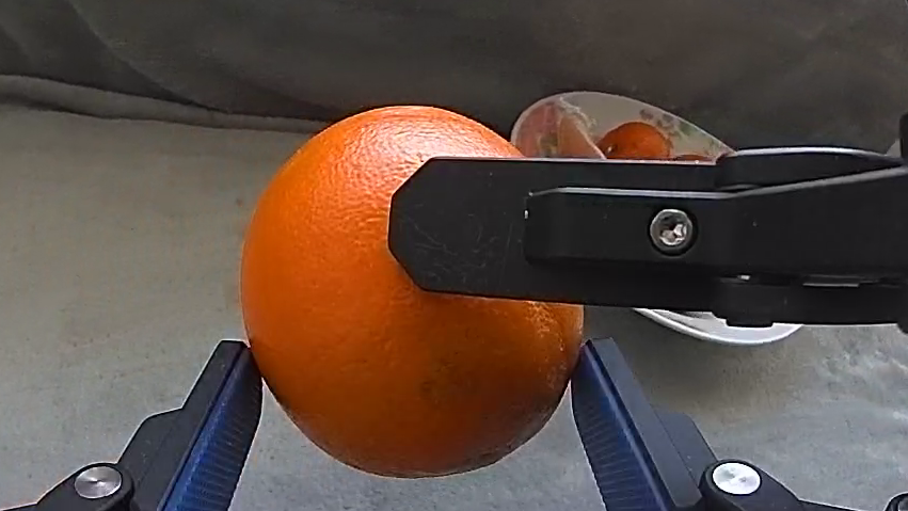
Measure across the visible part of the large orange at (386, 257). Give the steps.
True size ≈ 6.4 cm
Endpoints: (332, 126), (473, 467)
Size in pixels = √((473 − 332)² + (467 − 126)²) = 369 px
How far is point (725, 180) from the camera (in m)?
0.072
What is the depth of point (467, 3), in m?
0.291
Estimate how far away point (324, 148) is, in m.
0.112
